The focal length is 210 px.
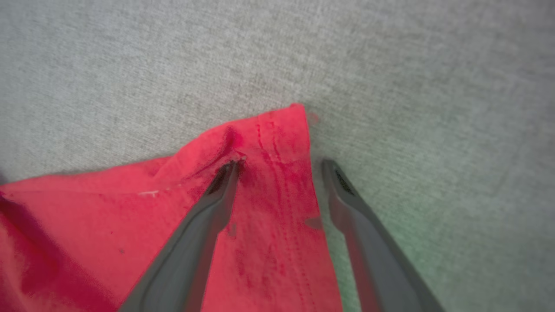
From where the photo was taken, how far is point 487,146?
7.9cm

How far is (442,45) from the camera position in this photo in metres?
0.078

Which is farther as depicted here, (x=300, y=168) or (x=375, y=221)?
(x=300, y=168)

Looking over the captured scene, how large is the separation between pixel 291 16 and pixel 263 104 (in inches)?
1.46

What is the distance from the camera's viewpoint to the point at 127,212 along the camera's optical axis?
4.45 inches

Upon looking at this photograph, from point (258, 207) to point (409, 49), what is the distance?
0.297 ft

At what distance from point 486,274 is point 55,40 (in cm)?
24.1

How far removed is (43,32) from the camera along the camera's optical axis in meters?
0.110

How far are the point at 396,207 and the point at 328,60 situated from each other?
0.220 ft

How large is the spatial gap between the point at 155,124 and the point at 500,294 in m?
0.175

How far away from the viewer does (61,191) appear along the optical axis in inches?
4.74

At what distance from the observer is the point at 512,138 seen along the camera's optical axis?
3.04 inches

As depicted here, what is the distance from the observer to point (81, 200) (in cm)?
11.9

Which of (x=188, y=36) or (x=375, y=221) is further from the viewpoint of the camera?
(x=188, y=36)

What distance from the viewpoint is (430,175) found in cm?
8.4

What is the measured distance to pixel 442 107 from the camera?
3.17 inches

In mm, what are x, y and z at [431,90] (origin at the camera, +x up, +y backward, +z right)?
(24, -80, 60)

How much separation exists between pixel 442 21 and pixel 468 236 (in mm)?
87

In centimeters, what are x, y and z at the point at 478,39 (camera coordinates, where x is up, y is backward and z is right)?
(4.3, -7.6, 7.6)

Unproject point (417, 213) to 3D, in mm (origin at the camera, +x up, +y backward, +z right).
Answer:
(-25, -86, 58)
